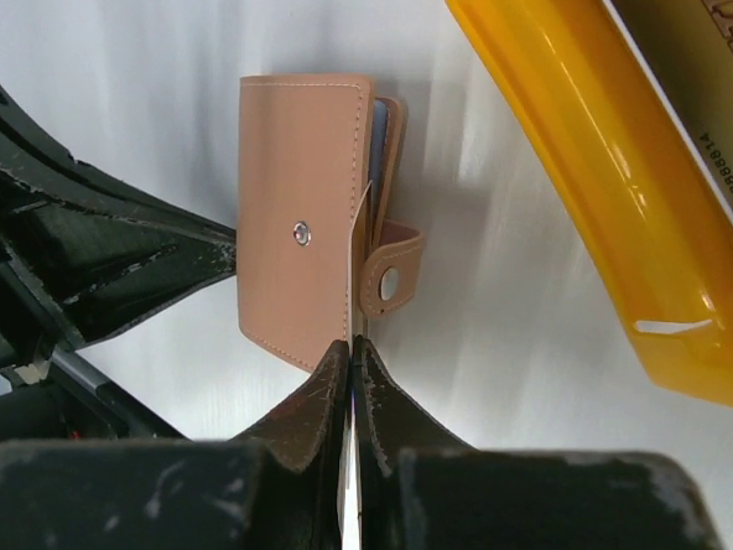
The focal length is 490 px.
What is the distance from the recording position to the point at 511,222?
0.505 feet

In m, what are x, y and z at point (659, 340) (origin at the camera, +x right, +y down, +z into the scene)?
(0.063, 0.014, 0.104)

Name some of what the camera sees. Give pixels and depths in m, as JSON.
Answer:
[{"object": "yellow tray", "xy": [563, 155], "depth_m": 0.110}]

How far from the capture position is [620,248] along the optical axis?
0.10m

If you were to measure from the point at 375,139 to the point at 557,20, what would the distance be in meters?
0.07

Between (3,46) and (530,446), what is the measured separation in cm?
43.8

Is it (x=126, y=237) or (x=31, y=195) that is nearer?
(x=31, y=195)

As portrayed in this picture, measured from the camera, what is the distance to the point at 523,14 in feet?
0.33

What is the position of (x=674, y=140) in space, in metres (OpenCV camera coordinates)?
(0.060, -0.026, 0.095)

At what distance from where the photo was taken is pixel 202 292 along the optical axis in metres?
0.27

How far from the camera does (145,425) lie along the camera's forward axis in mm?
337

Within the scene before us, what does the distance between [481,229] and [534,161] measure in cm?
2.7

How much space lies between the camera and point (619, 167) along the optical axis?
0.10 m

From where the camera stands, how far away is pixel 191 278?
0.703 ft

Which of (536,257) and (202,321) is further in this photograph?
(202,321)

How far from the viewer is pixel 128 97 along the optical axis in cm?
27.0

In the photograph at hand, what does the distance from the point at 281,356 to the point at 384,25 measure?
12.8cm

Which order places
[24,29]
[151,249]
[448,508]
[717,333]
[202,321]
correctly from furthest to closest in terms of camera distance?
[24,29] → [202,321] → [151,249] → [717,333] → [448,508]
